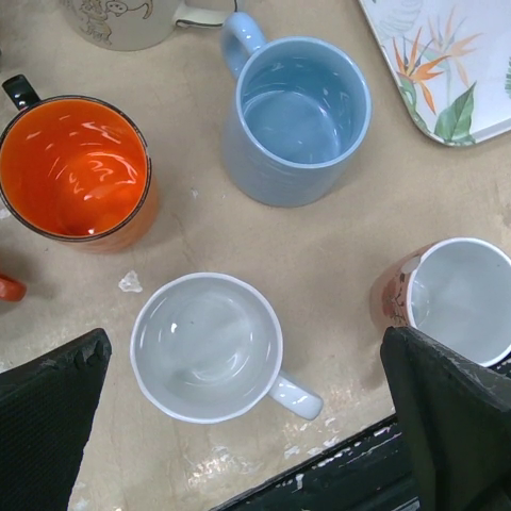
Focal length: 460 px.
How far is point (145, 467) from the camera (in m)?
0.333
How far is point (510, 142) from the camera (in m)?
0.413
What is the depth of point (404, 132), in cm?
39.7
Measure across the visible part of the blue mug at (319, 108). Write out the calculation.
True span ≈ 9.3 cm
Opposite edges: (231, 110), (370, 108)
Span in the image = sqrt((370 - 231)^2 + (110 - 108)^2) = 139 px
